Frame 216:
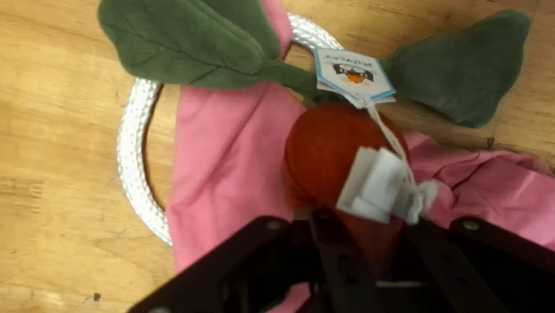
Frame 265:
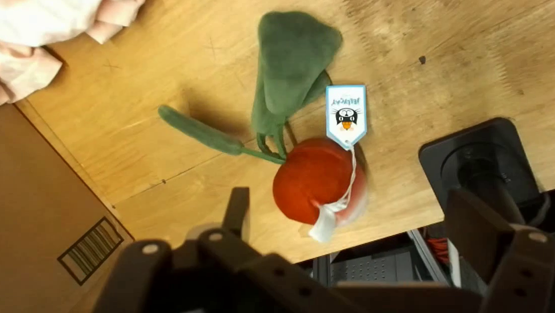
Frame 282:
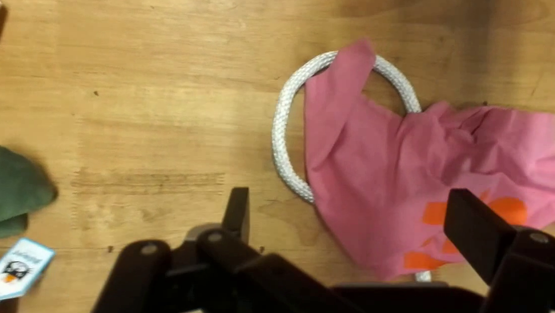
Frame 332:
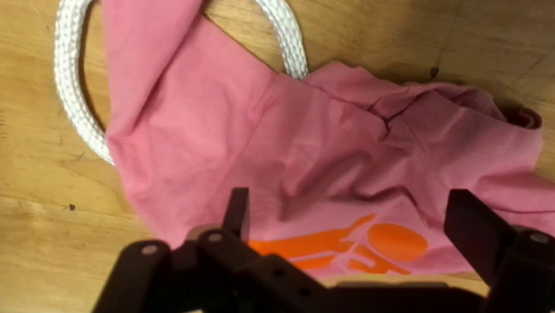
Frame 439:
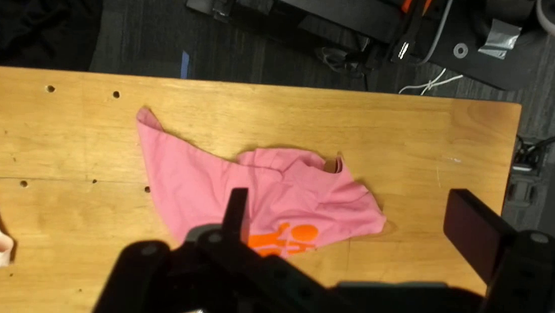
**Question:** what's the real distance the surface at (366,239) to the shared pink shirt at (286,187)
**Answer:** about 151 mm

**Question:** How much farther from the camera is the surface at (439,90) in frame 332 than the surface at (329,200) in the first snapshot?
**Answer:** 76 mm

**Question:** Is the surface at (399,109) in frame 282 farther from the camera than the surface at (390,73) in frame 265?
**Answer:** yes

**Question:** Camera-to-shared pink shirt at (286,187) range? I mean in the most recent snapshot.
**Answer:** about 501 mm

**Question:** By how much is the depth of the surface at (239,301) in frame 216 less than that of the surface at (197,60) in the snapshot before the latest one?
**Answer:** 114 mm

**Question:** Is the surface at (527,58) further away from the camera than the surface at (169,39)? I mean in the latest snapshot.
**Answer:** no

